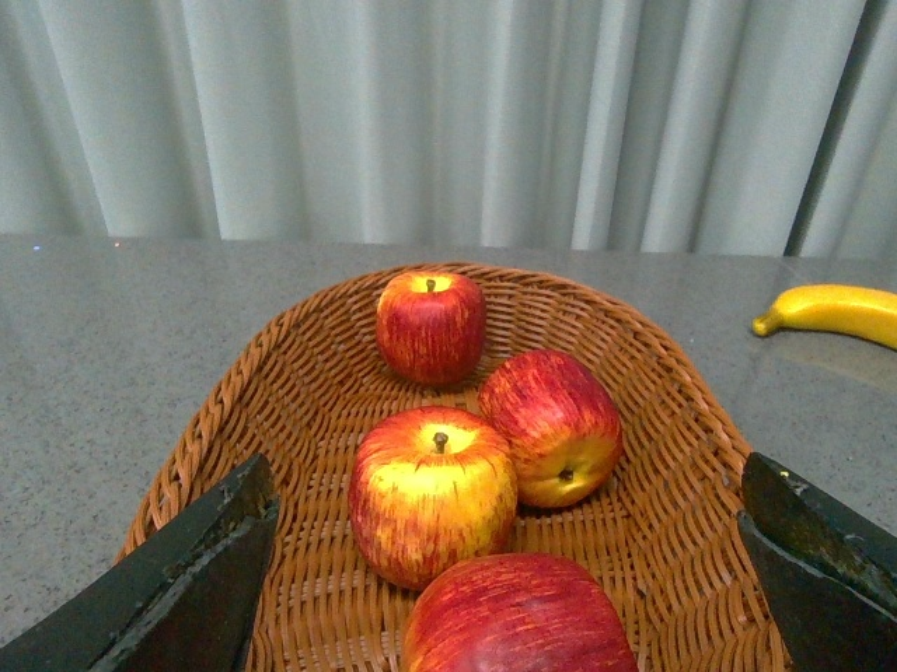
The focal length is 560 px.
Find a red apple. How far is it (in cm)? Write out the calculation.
Pixel: (522, 612)
Edge pixels: (411, 612), (615, 612)
Apparent span = 615 - 411 = 204 px
Real span ~ 6.1 cm
Depth = focal length * real span / apparent span = 560 * 6.1 / 204 = 16.7 cm
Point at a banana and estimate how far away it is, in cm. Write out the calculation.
Pixel: (843, 308)
Edge pixels: (825, 330), (829, 284)
Apparent span = sqrt((829 - 825)**2 + (330 - 284)**2) = 46 px
Real span ~ 3.9 cm
Depth = focal length * real span / apparent span = 560 * 3.9 / 46 = 47.5 cm
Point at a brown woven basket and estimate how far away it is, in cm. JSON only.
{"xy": [310, 385], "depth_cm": 33.3}
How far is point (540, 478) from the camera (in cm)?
25.8
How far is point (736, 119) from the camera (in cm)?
58.2
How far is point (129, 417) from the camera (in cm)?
35.5
